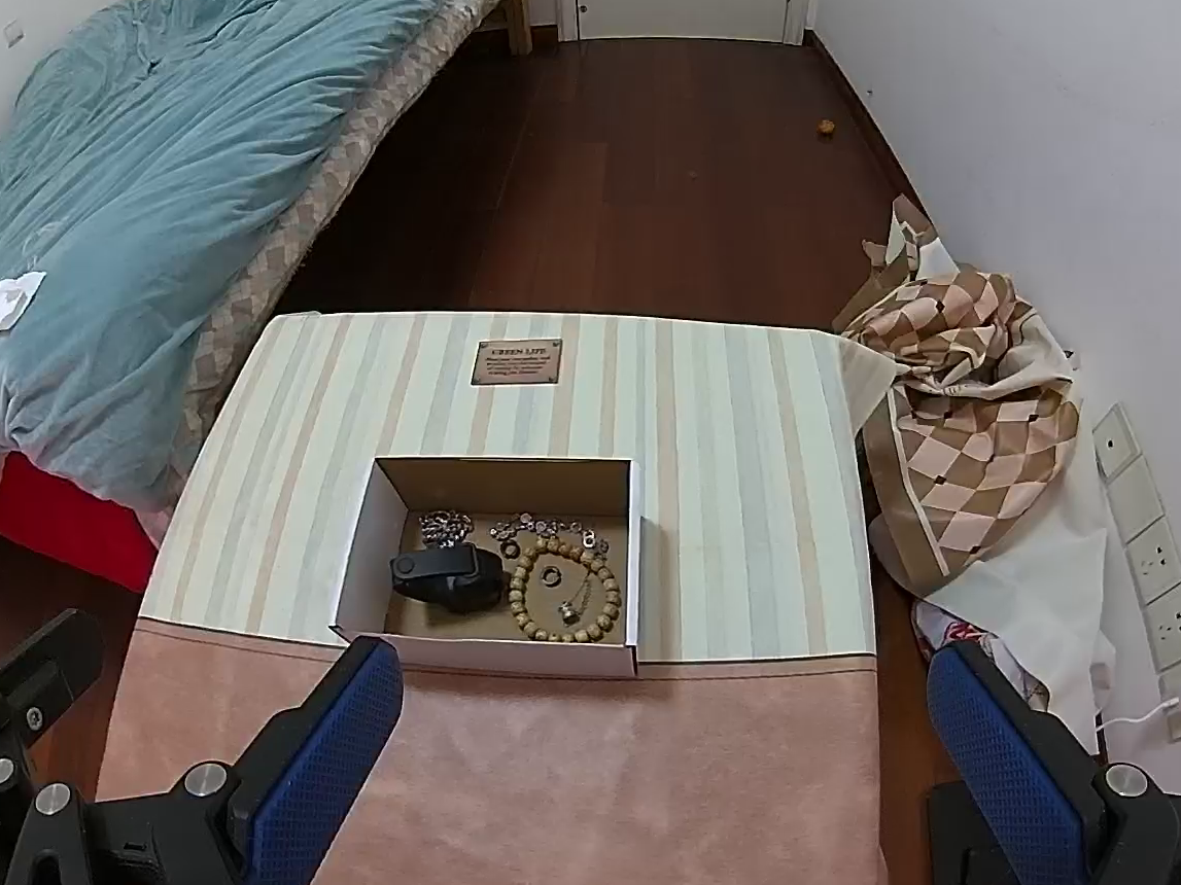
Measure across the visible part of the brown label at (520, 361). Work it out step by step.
Actual size ≈ 7.3 cm
Edge pixels: (476, 363), (560, 360)
Size in pixels = √((560 − 476)² + (363 − 360)²) = 84 px
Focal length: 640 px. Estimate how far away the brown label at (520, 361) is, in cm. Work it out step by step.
Distance from the camera = focal length × actual size ÷ size in pixels = 640 × 7.3 ÷ 84 = 55.6 cm
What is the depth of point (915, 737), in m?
0.757
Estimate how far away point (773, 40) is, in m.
2.055
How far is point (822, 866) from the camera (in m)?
0.318
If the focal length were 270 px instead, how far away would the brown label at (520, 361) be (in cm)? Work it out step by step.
Distance from the camera = focal length × actual size ÷ size in pixels = 270 × 7.3 ÷ 84 = 23.5 cm
